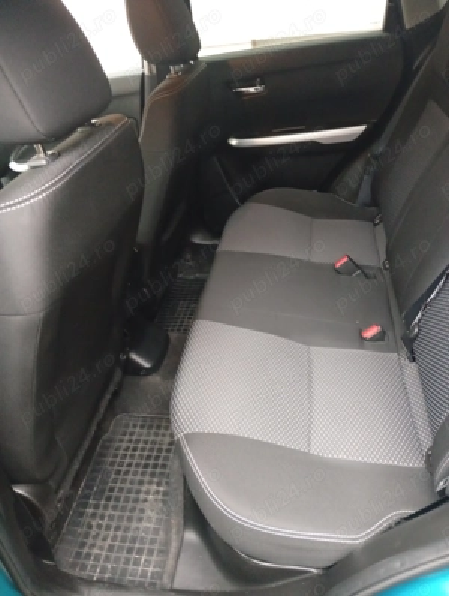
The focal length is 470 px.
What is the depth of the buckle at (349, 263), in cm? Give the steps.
Endpoints: (338, 258), (354, 275)
Real size ≈ 6.4 cm
Apparent size = sqrt((354 - 338)^2 + (275 - 258)^2) = 23 px
Depth = focal length * real size / apparent size = 470 * 6.4 / 23 = 130.8 cm
